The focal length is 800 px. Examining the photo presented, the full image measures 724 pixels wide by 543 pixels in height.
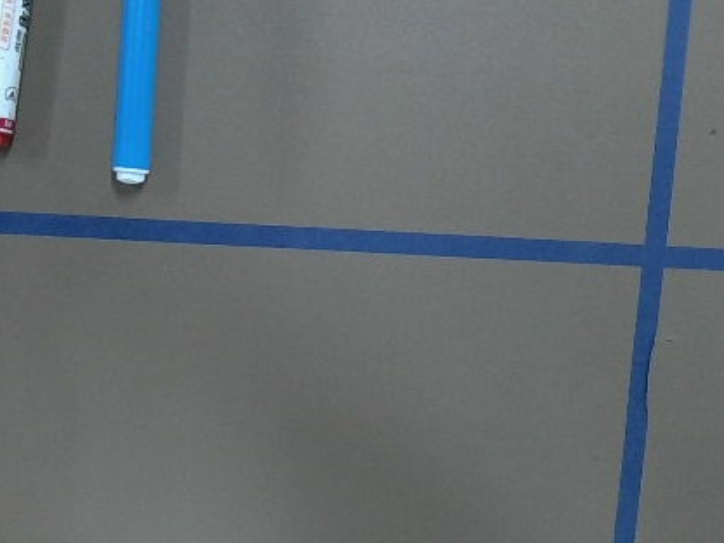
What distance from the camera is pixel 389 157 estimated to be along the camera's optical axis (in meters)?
0.360

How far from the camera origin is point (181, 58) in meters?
0.348

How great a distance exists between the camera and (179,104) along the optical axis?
1.146 ft

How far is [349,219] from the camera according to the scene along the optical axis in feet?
1.182

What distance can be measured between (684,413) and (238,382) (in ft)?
0.679

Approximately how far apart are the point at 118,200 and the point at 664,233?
246 millimetres

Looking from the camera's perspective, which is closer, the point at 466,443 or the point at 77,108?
the point at 77,108

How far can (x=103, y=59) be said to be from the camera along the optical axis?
34.5cm

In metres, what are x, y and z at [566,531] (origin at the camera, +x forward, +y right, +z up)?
(0.381, 0.096, -0.122)

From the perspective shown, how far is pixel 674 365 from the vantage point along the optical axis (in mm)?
380

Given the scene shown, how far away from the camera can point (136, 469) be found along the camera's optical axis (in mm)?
360

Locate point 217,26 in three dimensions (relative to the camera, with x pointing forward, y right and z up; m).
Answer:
(0.348, -0.063, 0.107)

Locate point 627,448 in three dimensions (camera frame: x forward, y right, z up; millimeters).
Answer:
(381, 123, -83)

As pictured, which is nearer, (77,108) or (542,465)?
(77,108)

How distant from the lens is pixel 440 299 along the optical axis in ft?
1.204

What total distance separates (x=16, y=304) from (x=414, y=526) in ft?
0.685

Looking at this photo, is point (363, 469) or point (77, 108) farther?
point (363, 469)

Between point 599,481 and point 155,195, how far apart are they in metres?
0.244

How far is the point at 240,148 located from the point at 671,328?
21.3 cm

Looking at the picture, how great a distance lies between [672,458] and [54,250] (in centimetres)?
30.0

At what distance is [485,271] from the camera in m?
0.368
